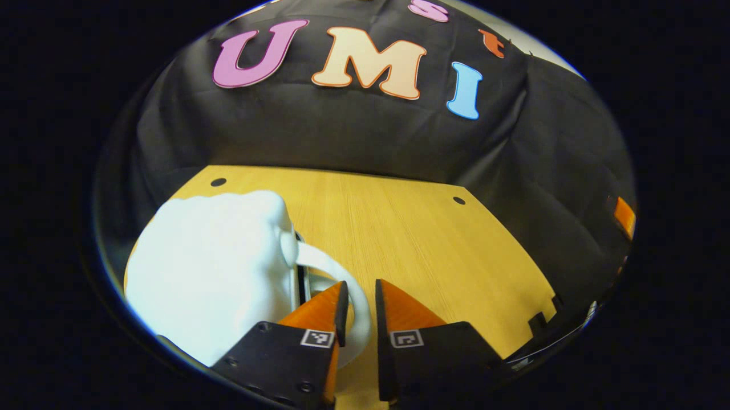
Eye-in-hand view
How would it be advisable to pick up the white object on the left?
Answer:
It would be advisable to grasp it securely by its curved handle and lift it slowly while keeping it level.
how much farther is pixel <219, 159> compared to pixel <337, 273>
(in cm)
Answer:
around 32.3 centimeters
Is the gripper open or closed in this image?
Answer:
It is open, with a narrow gap.
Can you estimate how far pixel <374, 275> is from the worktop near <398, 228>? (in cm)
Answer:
around 16.6 centimeters
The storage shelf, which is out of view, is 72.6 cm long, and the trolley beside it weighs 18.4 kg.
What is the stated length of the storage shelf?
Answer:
72.6 cm
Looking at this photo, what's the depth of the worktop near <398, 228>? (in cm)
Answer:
around 43.6 centimeters
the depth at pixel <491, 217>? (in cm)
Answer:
around 58.9 centimeters
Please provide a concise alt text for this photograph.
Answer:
A fisheye view shows a two-fingered gripper beside a white object with a curved handle on a wooden surface, with colourful letters on dark fabric behind.
